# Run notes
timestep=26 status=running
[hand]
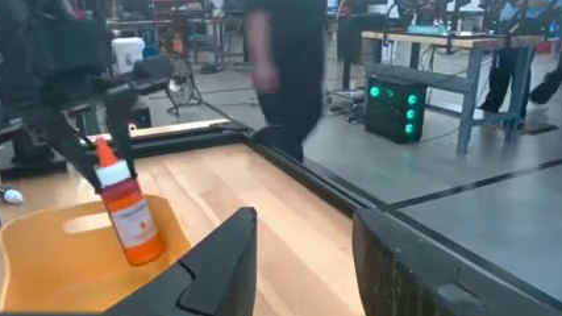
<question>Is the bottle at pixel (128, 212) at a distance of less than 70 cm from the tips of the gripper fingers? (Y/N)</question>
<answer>Y</answer>
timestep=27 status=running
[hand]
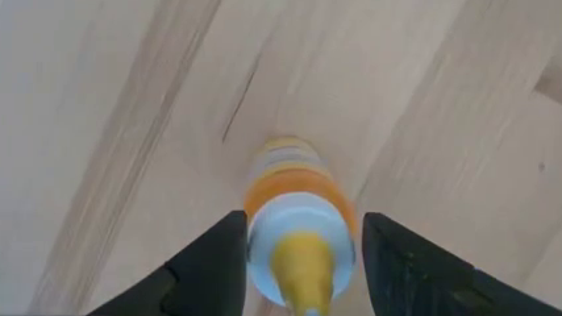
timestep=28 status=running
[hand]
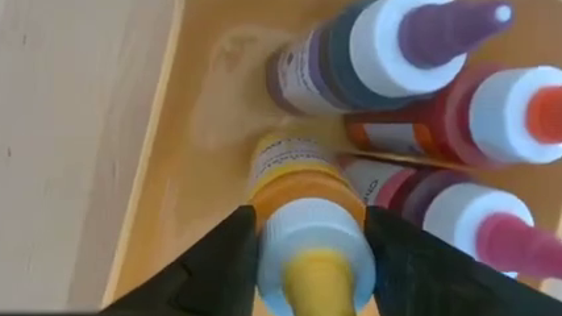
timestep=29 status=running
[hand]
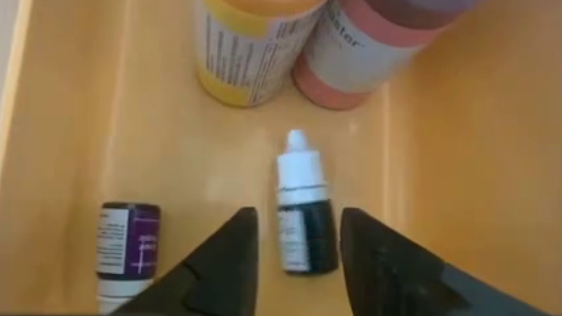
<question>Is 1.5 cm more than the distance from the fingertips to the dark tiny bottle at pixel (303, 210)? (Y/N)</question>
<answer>N</answer>
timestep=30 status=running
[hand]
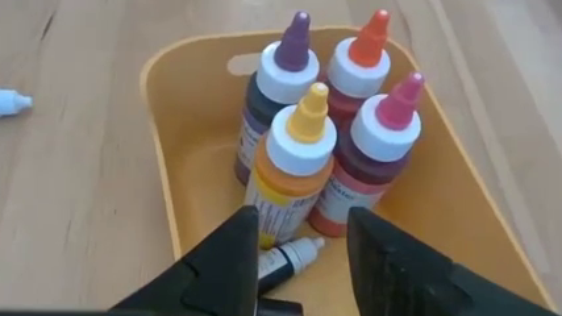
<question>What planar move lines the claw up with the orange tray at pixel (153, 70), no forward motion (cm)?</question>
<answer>left by 6.2; up by 2.6</answer>
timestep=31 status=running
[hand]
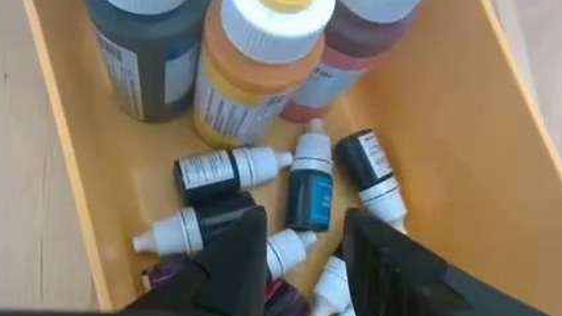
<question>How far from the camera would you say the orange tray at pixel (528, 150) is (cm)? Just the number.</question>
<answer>13.6</answer>
